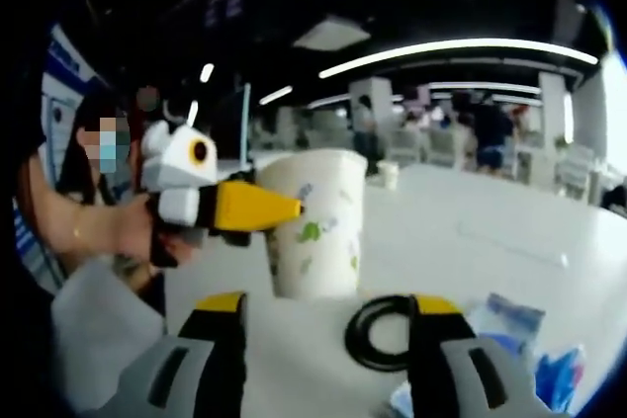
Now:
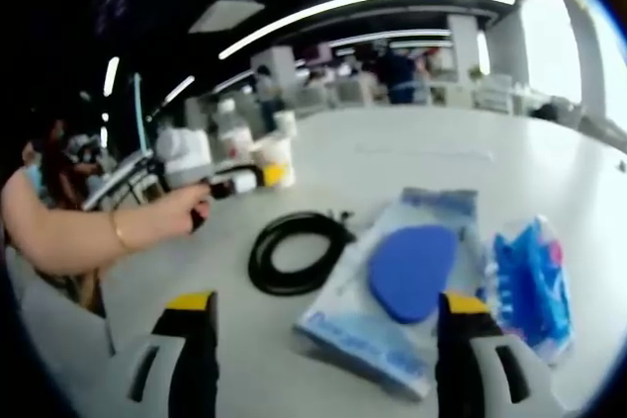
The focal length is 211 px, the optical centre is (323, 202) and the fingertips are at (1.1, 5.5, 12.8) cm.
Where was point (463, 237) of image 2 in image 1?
[521, 351]
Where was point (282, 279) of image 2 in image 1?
[376, 355]
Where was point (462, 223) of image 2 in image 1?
[524, 339]
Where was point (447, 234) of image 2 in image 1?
[511, 346]
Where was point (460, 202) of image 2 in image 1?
[530, 319]
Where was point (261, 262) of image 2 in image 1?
[359, 334]
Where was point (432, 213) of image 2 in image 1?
[506, 325]
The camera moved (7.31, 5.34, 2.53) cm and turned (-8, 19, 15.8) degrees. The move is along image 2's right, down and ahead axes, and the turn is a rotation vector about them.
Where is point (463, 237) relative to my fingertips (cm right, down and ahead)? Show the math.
Match in image 1: (521, 351)
Lens distortion: too large to triangulate
Depth ≈ 17.5 cm
Right of the camera ≈ 14.0 cm
Down from the camera ≈ 3.5 cm
From the fingertips = (right, down, depth) − fingertips = (14.0, 3.5, 17.5) − (1.1, 5.5, 12.8) = (12.9, -2.0, 4.7) cm
Would the fingertips close on that exact spot? no
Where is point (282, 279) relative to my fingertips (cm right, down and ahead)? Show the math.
Match in image 1: (376, 355)
Lens distortion: too large to triangulate
Depth ≈ 18.7 cm
Right of the camera ≈ -3.9 cm
Down from the camera ≈ 7.3 cm
From the fingertips = (right, down, depth) − fingertips = (-3.9, 7.3, 18.7) − (1.1, 5.5, 12.8) = (-5.0, 1.8, 5.9) cm
Would the fingertips close on that exact spot? no
